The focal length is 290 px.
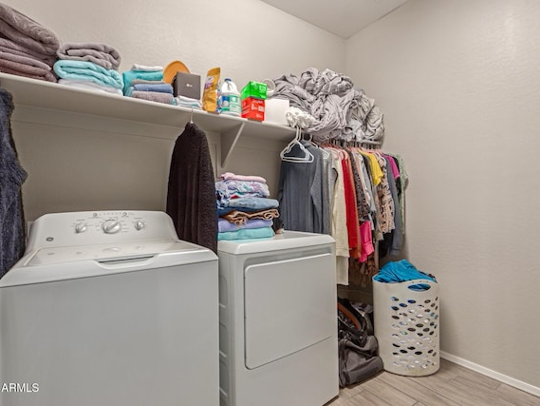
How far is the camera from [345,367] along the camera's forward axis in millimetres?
1781

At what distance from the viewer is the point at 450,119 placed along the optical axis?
79.0 inches

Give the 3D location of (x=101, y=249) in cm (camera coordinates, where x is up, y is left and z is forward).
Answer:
(-18, 65, 115)

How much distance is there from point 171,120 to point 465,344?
2347mm

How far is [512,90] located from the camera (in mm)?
1714

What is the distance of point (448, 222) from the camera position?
2.02 m

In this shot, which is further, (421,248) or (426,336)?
(421,248)

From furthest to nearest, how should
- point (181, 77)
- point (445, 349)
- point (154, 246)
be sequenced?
point (445, 349)
point (181, 77)
point (154, 246)

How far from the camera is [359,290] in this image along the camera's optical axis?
256cm

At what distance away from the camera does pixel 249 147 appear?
2.12m

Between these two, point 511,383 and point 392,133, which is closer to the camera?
point 511,383

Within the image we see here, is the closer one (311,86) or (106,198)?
(106,198)

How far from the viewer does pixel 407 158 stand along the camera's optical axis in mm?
2283

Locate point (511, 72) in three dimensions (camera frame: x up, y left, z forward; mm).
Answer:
(774, -1434, 1722)

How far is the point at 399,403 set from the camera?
1570mm

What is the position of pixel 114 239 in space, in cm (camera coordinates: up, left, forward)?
(-16, 70, 133)

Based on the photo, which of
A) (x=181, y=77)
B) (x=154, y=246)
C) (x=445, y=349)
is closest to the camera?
(x=154, y=246)

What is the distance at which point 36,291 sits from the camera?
857 millimetres

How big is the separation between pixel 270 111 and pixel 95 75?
3.19 ft

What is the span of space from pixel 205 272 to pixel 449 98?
6.52 feet

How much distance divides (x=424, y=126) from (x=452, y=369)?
167cm

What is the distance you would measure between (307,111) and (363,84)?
85 cm

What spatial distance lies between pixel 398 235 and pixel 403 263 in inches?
8.3
